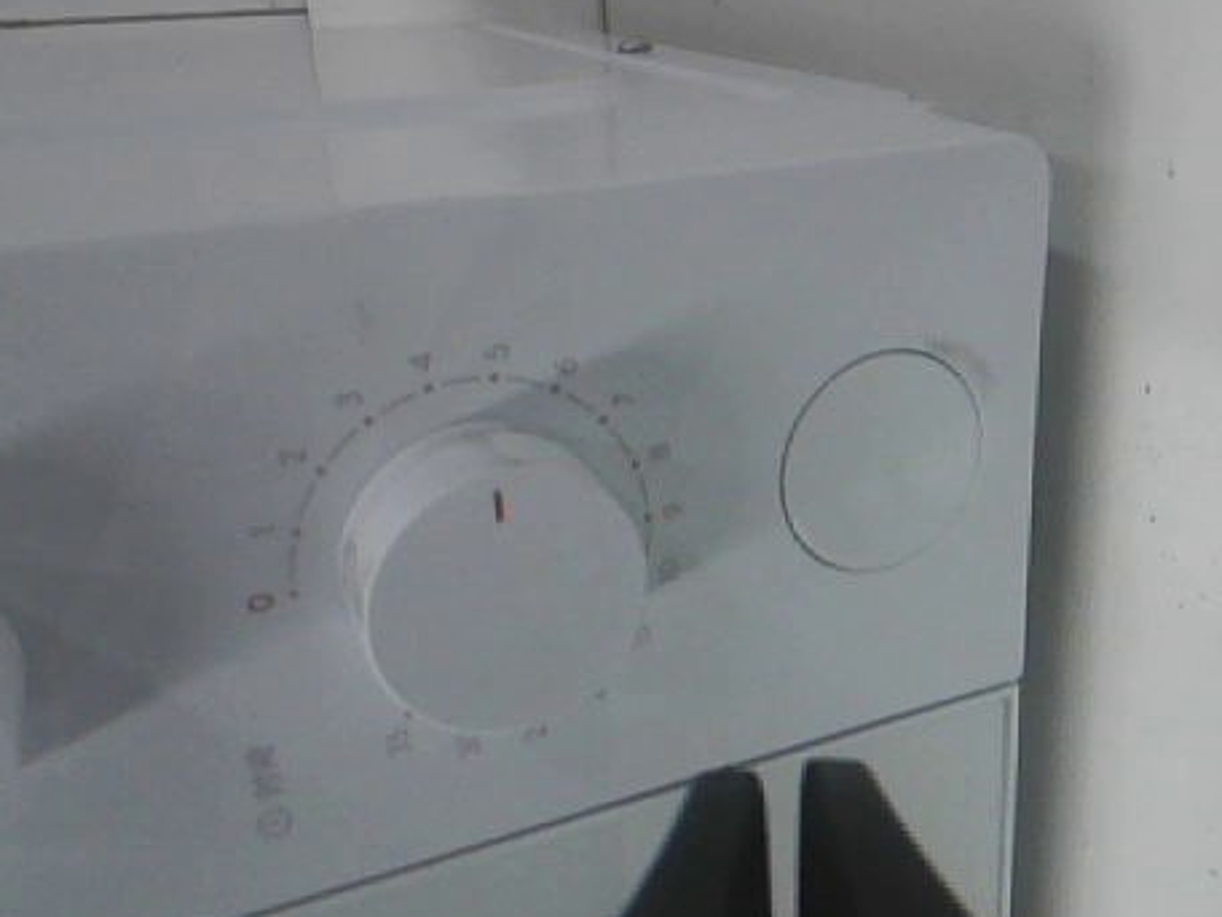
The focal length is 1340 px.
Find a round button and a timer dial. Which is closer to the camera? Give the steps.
Round button: at (885, 454), depth ≈ 20.4 cm
Timer dial: at (497, 580), depth ≈ 16.5 cm
Comparison: 16.5 < 20.4
Closer to the camera: timer dial
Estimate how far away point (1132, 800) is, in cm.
22.8
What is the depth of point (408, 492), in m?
0.163
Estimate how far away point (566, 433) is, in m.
0.180
